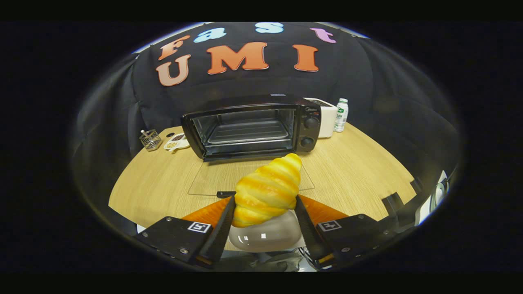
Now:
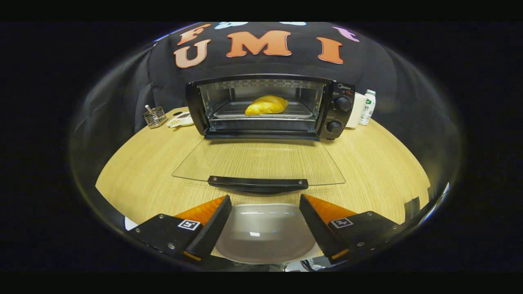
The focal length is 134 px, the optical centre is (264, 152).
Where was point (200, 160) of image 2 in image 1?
[204, 179]
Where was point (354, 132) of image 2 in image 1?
[329, 141]
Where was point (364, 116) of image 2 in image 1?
[339, 124]
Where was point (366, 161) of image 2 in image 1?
[339, 165]
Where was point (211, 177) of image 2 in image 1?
[218, 192]
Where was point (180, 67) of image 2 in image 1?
[165, 86]
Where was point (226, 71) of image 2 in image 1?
[210, 90]
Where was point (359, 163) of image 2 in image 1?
[332, 168]
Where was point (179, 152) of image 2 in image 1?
[183, 174]
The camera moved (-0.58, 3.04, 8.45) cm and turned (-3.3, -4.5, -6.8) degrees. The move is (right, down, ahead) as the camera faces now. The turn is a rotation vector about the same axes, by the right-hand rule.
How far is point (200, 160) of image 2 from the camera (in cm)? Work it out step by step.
Same point in image 1: (204, 179)
Lens distortion: too large to triangulate
Depth ≈ 29.7 cm
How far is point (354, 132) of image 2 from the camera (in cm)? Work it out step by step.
Same point in image 1: (329, 141)
Lens distortion: too large to triangulate
Depth ≈ 39.9 cm
